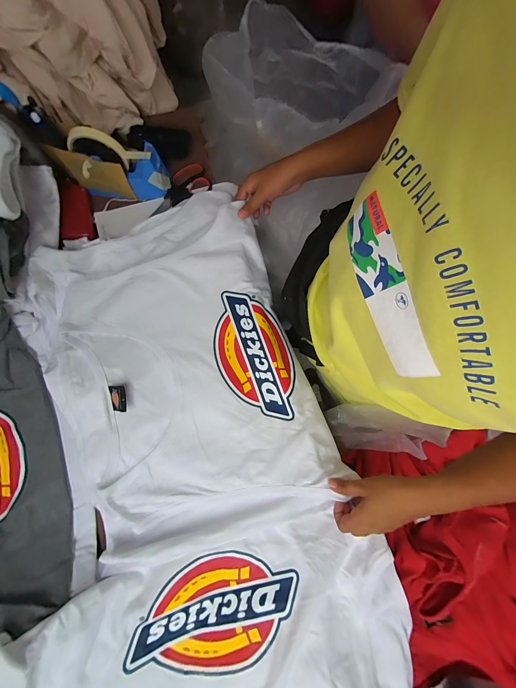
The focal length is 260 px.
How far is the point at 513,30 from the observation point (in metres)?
0.136

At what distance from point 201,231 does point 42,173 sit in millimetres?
252

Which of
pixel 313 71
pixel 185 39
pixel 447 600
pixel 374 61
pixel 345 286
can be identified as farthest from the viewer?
pixel 185 39

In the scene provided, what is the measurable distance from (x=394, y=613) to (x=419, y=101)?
1.889 ft

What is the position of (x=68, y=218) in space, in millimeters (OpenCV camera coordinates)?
(-332, -221, 460)

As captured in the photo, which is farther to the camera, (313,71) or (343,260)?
(313,71)

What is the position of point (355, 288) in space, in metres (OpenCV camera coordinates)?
(0.091, -0.051, 0.243)

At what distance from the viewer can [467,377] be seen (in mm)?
177

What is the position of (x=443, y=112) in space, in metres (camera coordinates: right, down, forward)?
(0.119, -0.149, 0.168)

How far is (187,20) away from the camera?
113.8 centimetres

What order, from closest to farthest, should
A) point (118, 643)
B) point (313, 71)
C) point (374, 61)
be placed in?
point (118, 643), point (374, 61), point (313, 71)

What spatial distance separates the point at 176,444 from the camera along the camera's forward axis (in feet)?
1.351

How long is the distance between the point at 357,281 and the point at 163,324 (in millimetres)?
328

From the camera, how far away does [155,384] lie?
42.7 centimetres

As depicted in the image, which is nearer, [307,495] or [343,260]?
[343,260]

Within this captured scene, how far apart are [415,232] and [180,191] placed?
1.488ft

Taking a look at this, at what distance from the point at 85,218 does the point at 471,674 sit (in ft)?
3.440

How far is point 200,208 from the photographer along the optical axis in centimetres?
48.0

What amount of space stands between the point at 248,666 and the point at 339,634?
0.128 metres

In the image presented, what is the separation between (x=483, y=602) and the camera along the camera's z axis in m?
0.403

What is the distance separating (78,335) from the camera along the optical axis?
418mm

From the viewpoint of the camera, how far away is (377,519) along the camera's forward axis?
1.091 ft

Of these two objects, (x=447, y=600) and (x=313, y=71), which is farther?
(x=313, y=71)
